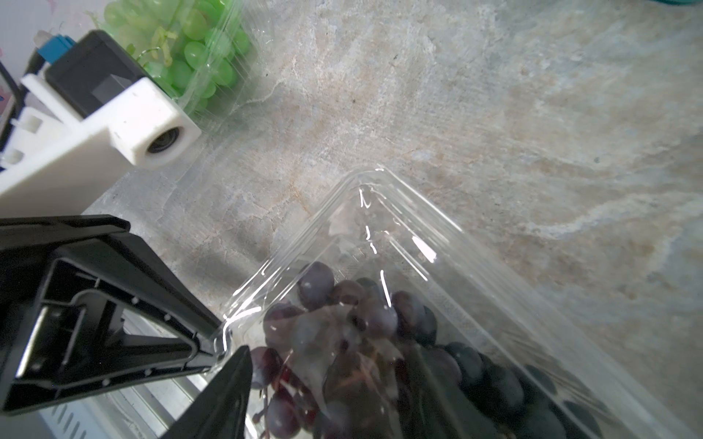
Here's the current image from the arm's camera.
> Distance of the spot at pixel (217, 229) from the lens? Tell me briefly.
Estimated at 21.8 centimetres.
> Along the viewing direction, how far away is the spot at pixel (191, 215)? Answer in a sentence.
I'd estimate 23.0 centimetres.
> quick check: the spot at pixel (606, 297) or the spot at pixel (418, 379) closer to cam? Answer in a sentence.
I'd say the spot at pixel (418, 379).
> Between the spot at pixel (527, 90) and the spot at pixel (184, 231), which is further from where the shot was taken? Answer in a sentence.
The farther one is the spot at pixel (184, 231).
